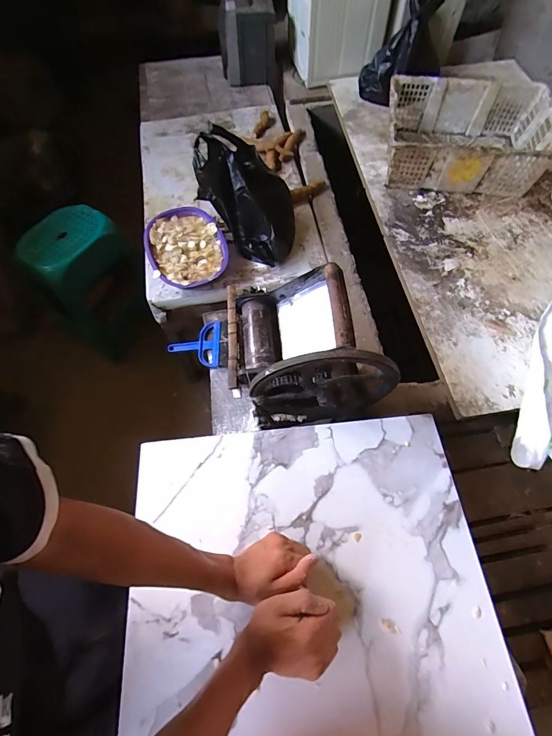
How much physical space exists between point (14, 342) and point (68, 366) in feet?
0.863

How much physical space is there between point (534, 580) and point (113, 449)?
147.3 cm

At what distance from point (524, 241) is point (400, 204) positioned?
376 millimetres

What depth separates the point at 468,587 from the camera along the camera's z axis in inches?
20.13

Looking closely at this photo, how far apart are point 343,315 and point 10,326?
1617 mm

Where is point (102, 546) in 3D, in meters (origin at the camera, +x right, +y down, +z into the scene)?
(-0.178, 0.183, 0.377)

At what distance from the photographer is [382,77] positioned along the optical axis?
52.14 inches

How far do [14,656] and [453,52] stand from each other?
2.486 metres

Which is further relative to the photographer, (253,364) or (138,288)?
(138,288)

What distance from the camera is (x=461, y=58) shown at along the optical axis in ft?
5.602

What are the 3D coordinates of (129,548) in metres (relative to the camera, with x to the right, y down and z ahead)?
(-0.157, 0.193, 0.394)

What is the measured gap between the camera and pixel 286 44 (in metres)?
1.531

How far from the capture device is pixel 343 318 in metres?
0.608

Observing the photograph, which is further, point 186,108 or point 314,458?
point 186,108

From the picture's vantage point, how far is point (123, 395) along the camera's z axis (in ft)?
5.198

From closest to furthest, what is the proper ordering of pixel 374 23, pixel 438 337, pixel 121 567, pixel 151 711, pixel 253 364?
pixel 121 567 < pixel 151 711 < pixel 253 364 < pixel 438 337 < pixel 374 23

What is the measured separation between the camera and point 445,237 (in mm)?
1083

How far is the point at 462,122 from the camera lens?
1.258 metres

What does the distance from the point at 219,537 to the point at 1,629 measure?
26.4cm

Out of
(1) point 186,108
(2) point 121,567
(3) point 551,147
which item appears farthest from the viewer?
(1) point 186,108

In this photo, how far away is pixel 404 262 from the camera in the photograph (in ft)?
3.441

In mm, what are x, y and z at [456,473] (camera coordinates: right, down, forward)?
(465, 271, 947)

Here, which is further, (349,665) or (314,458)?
(314,458)
